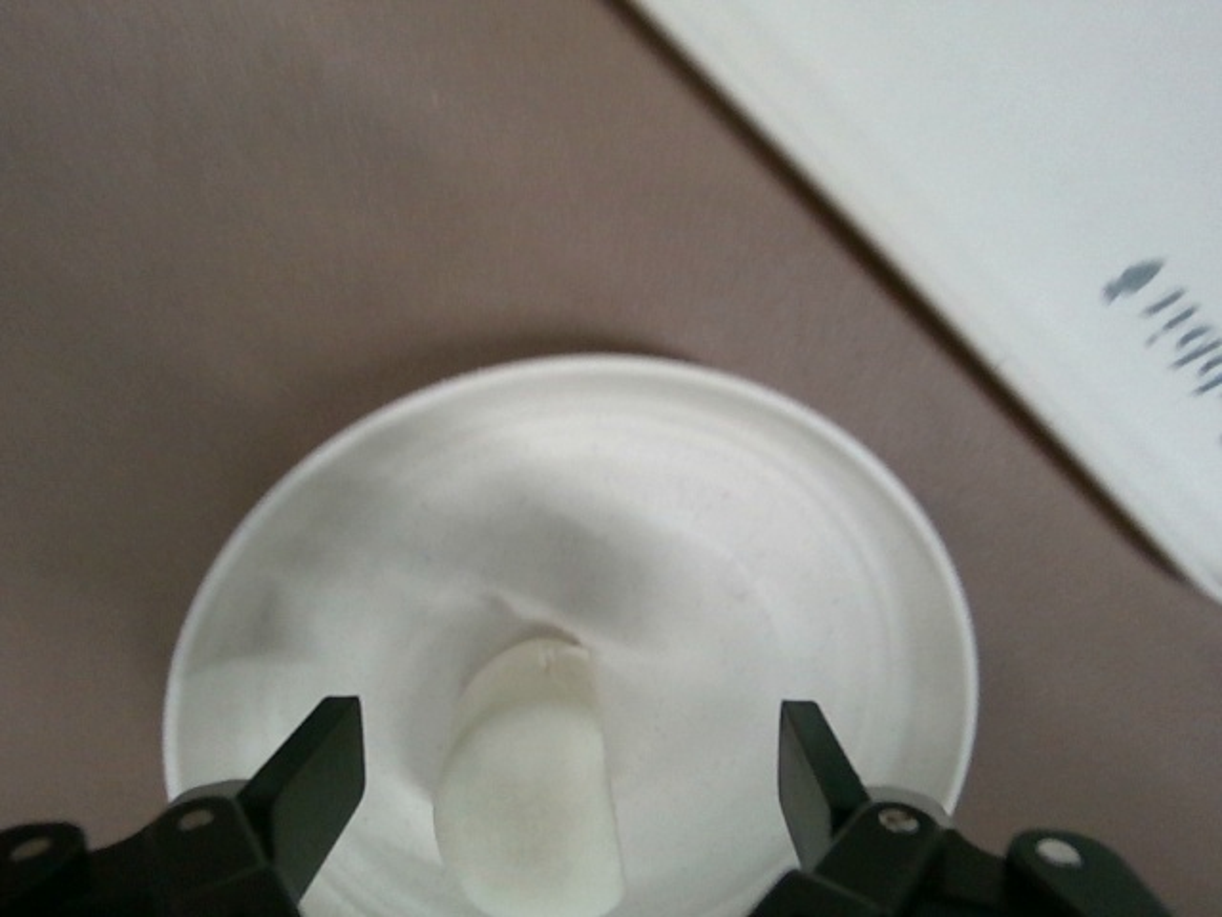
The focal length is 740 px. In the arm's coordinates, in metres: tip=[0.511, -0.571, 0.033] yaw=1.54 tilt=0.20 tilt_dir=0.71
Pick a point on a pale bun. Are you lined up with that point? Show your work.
Pale bun: pixel (529, 793)
Spot straight below the gripper: (570, 746)
Error right in the picture ≈ -0.009 m
Error up in the picture ≈ 0.002 m
Picture right, in the arm's axes = (cos(yaw), sin(yaw)) = (cos(1.54), sin(1.54)) = (0.031, 1.000)
Picture up, in the arm's axes = (-sin(yaw), cos(yaw)) = (-1.000, 0.031)
Move = error right · picture right + error up · picture up = -0.009 · (0.031, 1.000) + 0.002 · (-1.000, 0.031) = (-0.002, -0.009) m
Target = tip + move = (0.511, -0.571) + (-0.002, -0.009) = (0.509, -0.580) m
Length of the move = √((-0.002)² + (-0.009)²) = 0.009 m
Lined up (within 0.02 m)? 0.009 < 0.02, so yes
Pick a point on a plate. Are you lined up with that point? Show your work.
Plate: pixel (573, 394)
Spot straight below the gripper: (570, 746)
Error right in the picture ≈ 0.006 m
Error up in the picture ≈ 0.076 m
Picture right, in the arm's axes = (cos(yaw), sin(yaw)) = (cos(1.54), sin(1.54)) = (0.031, 1.000)
Picture up, in the arm's axes = (-sin(yaw), cos(yaw)) = (-1.000, 0.031)
Move = error right · picture right + error up · picture up = 0.006 · (0.031, 1.000) + 0.076 · (-1.000, 0.031) = (-0.076, 0.008) m
Target = tip + move = (0.511, -0.571) + (-0.076, 0.008) = (0.435, -0.563) m
Length of the move = √((-0.076)² + 0.008²) = 0.076 m
Lined up (within 0.02 m)? 0.076 ≥ 0.02, so no
